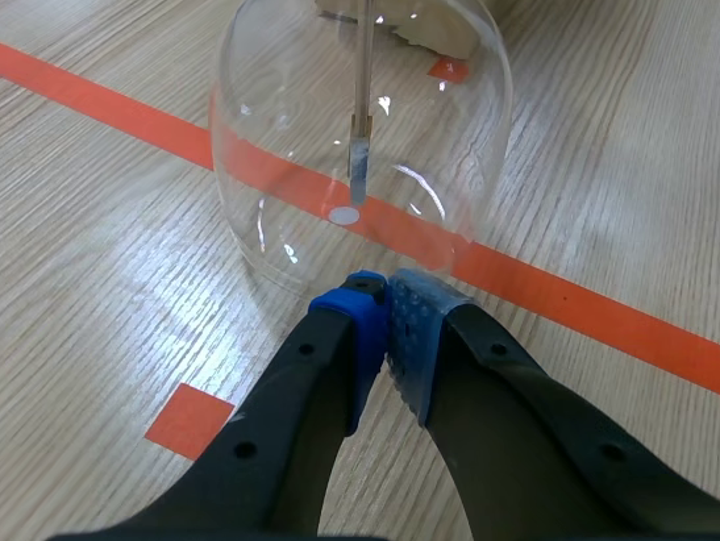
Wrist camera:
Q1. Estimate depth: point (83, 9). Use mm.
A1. 281

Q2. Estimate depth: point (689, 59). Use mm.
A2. 285

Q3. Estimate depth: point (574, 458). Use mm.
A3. 77

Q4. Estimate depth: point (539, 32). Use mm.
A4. 292

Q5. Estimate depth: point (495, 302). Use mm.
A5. 189

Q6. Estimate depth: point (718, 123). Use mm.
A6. 255

